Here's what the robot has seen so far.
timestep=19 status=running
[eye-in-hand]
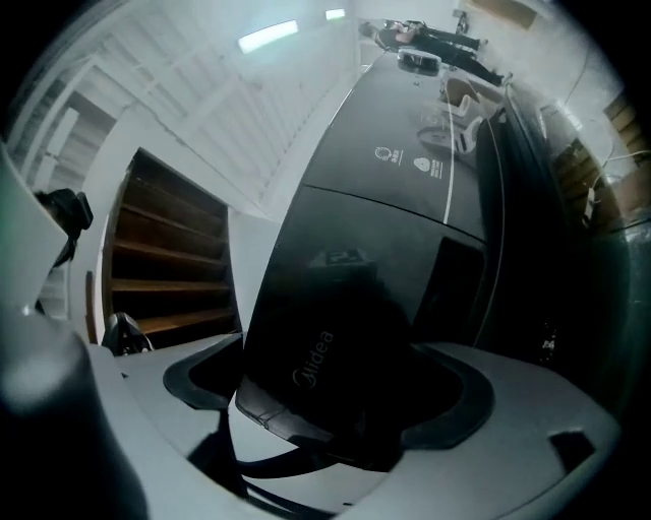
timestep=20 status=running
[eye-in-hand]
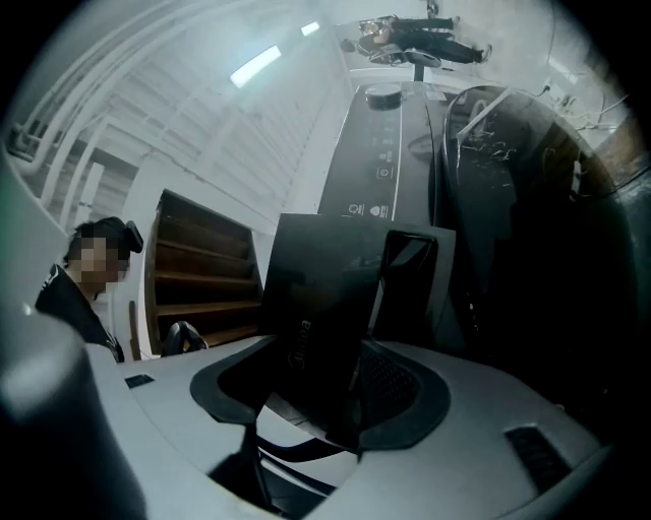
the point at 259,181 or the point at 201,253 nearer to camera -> The point at 201,253.
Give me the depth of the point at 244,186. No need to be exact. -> 1.9 m.
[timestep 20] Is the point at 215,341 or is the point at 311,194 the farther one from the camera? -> The point at 311,194.
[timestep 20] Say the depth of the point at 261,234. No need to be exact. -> 2.1 m.
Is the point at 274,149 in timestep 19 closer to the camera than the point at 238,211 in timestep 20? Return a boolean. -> False
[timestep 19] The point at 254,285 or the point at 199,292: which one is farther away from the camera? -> The point at 254,285.
